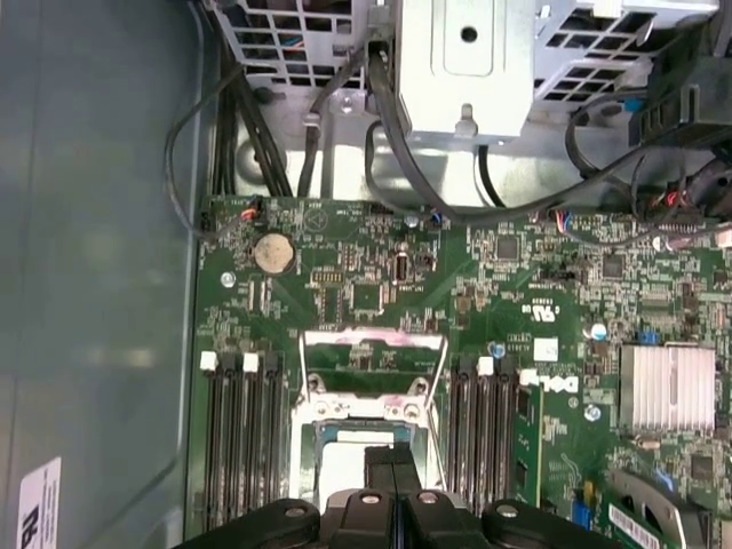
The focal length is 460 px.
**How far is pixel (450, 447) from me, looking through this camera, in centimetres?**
The camera is 23.4 centimetres from pixel (450, 447).

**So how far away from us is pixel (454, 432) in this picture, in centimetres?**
23.4 centimetres, roughly.

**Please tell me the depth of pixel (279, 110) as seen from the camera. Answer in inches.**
Around 10.2 inches.

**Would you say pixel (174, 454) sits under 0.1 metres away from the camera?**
No.

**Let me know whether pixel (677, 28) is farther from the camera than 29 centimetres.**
No.

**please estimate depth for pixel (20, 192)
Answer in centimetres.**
Around 11.2 centimetres.

